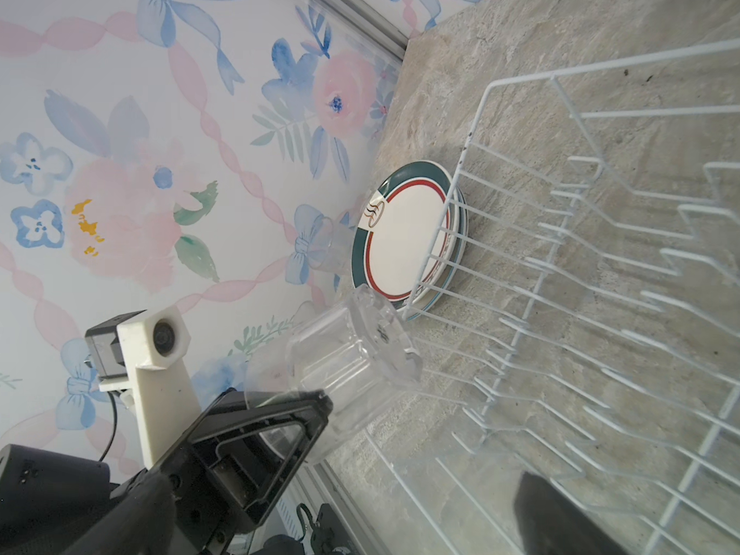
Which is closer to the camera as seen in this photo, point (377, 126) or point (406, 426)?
point (406, 426)

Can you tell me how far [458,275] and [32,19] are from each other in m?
0.612

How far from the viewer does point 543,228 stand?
0.390 metres

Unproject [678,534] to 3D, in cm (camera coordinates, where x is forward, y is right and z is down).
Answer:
(25.8, 20.9, 16.4)

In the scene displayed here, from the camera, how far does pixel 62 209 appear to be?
0.472m

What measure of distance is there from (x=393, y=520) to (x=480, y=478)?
0.483 ft

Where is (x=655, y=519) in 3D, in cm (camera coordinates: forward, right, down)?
(27.0, 20.2, 16.1)

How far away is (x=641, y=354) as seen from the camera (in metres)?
0.299

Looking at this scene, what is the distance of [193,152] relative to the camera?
0.558m

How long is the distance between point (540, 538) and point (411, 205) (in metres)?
0.458

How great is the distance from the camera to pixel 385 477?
18.97 inches

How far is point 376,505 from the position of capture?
48.3 centimetres

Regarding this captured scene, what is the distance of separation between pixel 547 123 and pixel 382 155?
12.27 inches

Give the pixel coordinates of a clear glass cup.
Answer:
(348, 361)

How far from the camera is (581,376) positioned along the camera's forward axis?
32.8 cm

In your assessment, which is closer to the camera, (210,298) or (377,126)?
(210,298)

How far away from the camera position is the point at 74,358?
508 millimetres

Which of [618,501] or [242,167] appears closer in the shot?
[618,501]
